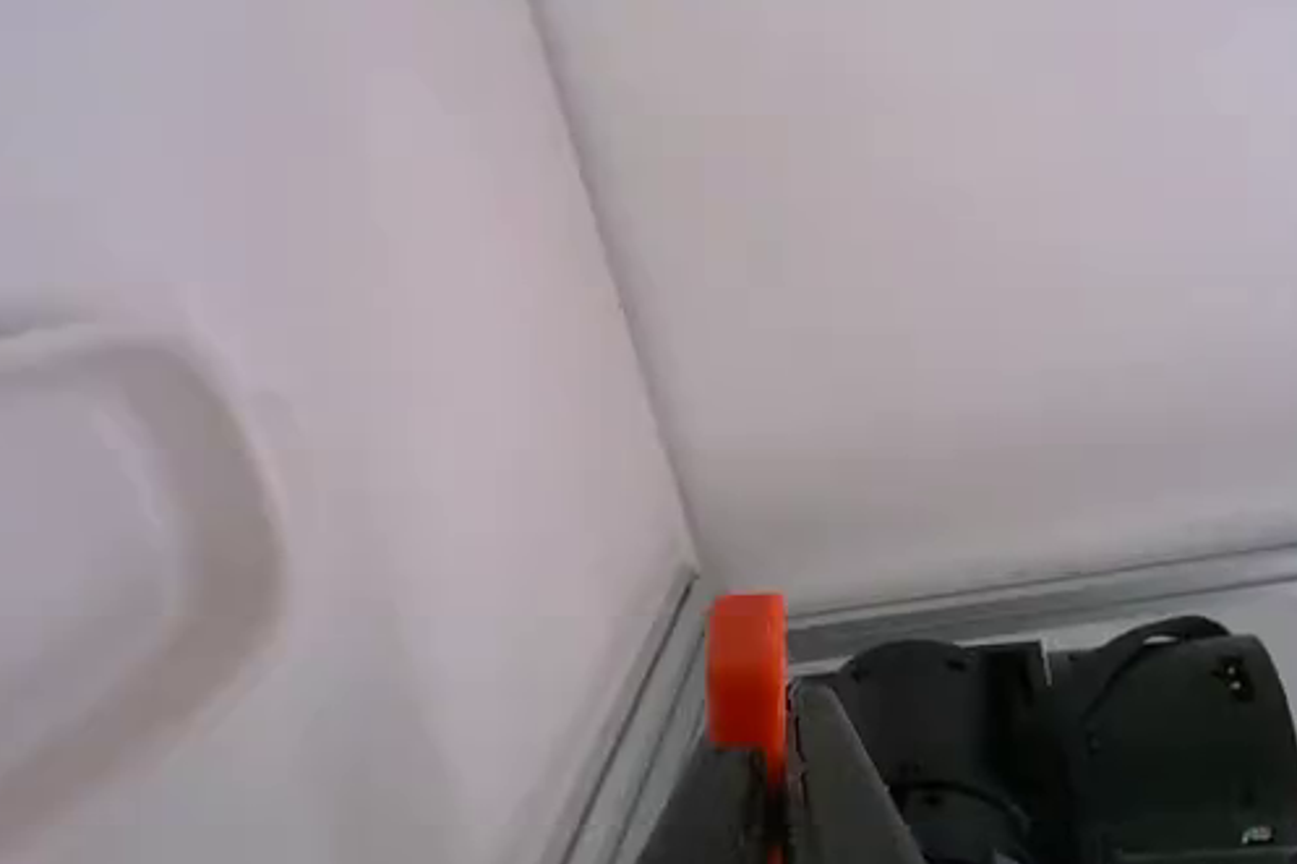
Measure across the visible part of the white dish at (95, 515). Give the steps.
Physical size ≈ 15.5 cm
Opposite edges: (96, 327), (96, 797)
Size in pixels = 797 - 327 = 470 px
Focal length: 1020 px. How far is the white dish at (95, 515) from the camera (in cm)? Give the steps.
Depth = focal length · physical size / size in pixels = 1020 · 15.5 / 470 = 33.6 cm
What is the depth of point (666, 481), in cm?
98.8
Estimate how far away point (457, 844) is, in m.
0.551
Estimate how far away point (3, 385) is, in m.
0.335
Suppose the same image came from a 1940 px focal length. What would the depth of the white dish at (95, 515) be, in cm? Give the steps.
Depth = focal length · physical size / size in pixels = 1940 · 15.5 / 470 = 64.0 cm
